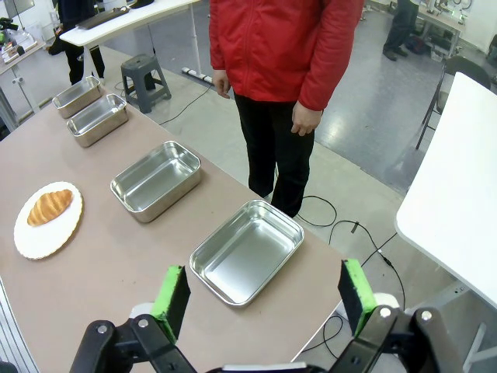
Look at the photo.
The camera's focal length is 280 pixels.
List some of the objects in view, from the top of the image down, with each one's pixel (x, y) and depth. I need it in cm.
1. gray plastic stool: [139, 67], 200.7 cm
2. black folding chair: [474, 71], 151.0 cm
3. silver metal tray: [77, 97], 80.0 cm
4. silver metal tray: [107, 113], 80.4 cm
5. silver metal tray: [148, 187], 61.0 cm
6. croissant: [50, 206], 55.0 cm
7. white plate: [41, 242], 52.0 cm
8. silver metal tray: [242, 256], 51.1 cm

